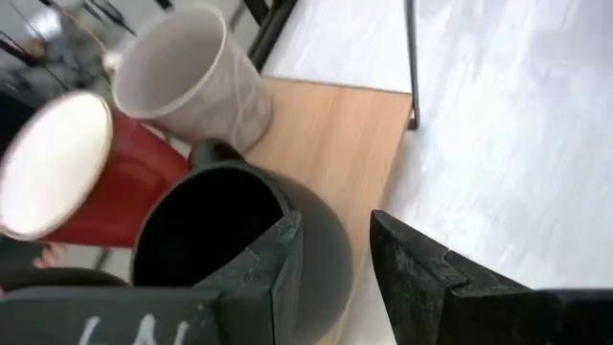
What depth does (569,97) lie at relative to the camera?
24.8 centimetres

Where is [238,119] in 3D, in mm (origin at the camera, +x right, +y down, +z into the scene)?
(-53, -42, 233)

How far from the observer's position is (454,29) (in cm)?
30.9

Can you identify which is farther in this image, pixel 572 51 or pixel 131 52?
pixel 572 51

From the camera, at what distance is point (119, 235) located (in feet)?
0.616

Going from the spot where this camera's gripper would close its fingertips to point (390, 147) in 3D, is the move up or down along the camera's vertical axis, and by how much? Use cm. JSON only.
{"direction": "up", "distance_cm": 4.0}

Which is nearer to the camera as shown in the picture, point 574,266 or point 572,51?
point 574,266

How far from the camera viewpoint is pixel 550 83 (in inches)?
10.13

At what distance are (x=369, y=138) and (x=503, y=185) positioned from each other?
11.1cm

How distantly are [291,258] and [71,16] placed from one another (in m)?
3.013

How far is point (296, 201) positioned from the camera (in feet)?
0.463

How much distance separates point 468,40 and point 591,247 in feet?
0.671

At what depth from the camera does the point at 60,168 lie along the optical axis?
0.169 metres

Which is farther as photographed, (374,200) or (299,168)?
(299,168)

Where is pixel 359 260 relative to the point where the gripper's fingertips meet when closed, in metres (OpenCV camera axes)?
(0.025, 0.039, 0.103)

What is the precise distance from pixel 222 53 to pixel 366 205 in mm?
142

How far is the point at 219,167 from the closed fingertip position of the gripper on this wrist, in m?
0.068

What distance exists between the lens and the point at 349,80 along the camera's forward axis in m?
0.329

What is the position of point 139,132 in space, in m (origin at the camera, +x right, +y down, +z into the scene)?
(-0.104, -0.026, 0.189)

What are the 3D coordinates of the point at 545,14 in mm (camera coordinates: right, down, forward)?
(217, -147, 281)

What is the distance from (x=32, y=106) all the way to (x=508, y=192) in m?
2.272

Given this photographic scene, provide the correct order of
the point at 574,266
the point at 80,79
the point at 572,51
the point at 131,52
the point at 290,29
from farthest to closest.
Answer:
1. the point at 80,79
2. the point at 290,29
3. the point at 572,51
4. the point at 131,52
5. the point at 574,266

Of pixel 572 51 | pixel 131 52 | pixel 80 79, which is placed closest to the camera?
pixel 131 52

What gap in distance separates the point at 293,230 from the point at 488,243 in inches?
7.92

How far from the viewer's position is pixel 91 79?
6.517 ft

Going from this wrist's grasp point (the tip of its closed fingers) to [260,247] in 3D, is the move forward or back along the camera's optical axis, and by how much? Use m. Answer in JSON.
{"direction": "back", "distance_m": 0.034}

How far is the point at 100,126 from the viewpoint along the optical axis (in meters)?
0.170
